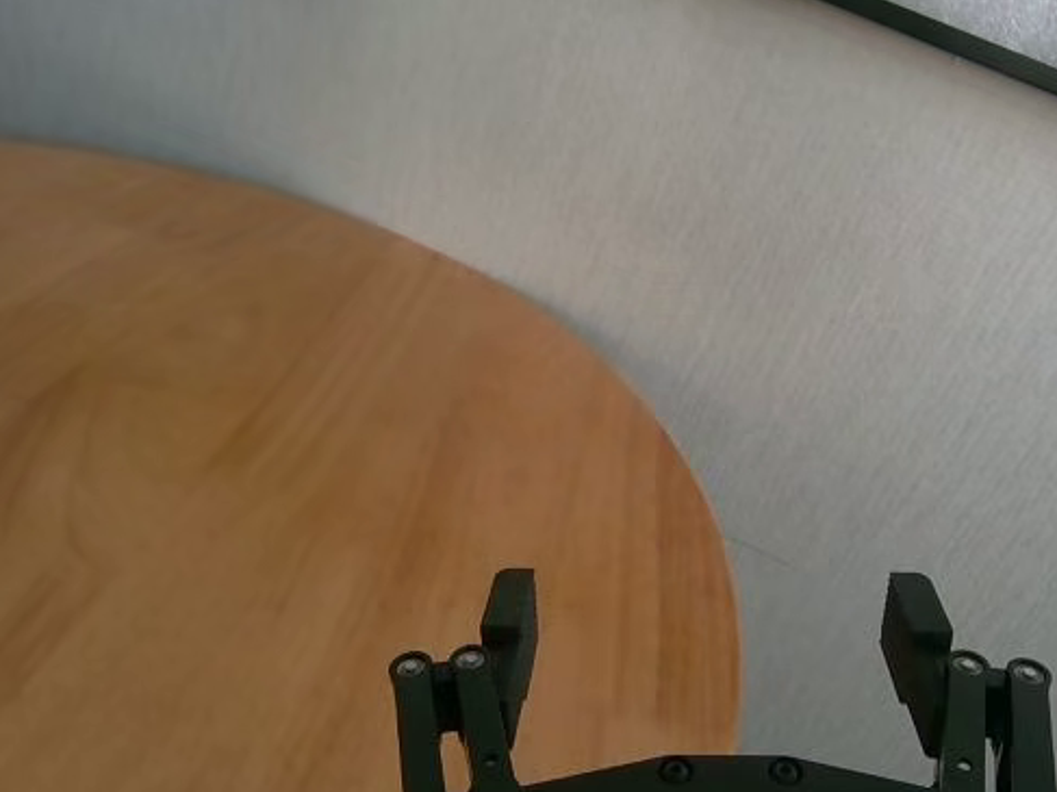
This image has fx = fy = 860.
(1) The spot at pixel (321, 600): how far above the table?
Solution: 0.000 meters
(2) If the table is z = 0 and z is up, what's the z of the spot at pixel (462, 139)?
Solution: 0.082 meters
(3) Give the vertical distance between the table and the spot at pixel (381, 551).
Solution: 0.000 meters
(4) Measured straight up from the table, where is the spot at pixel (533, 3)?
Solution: 0.177 meters
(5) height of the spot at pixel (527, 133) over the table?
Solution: 0.102 meters
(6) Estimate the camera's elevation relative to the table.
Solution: 0.252 meters
